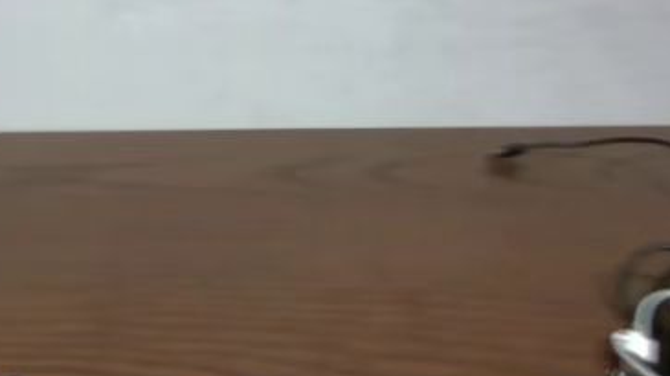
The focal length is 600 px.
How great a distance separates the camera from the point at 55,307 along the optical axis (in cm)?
37.1

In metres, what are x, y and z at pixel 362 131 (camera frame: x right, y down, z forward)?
(0.027, -0.059, 0.625)

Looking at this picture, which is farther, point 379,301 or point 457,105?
point 457,105

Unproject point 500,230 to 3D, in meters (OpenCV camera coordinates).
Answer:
(0.124, 0.032, 0.461)

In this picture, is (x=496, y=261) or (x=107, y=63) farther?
(x=107, y=63)

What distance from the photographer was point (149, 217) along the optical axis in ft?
1.535

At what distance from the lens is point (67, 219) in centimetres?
46.3

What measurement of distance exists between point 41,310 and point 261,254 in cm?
15.0

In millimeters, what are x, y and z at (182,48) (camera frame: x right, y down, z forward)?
(-151, -137, 581)

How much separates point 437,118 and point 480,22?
0.103 m

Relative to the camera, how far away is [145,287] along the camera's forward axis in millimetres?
391

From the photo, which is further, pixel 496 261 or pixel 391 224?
pixel 391 224

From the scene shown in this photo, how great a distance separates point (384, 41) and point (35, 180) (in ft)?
1.151

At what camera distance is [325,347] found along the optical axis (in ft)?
1.137

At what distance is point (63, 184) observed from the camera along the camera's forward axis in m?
0.515

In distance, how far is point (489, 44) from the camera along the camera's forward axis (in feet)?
1.953

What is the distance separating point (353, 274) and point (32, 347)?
206mm

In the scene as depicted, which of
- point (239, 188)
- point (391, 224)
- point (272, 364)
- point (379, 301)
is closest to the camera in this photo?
point (272, 364)

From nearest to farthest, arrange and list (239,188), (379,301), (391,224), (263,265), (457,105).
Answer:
(379,301), (263,265), (391,224), (239,188), (457,105)

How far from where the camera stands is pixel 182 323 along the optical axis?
0.361 m

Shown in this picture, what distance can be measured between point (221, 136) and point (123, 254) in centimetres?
21.2

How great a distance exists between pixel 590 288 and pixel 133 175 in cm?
38.2

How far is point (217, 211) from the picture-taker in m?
0.478
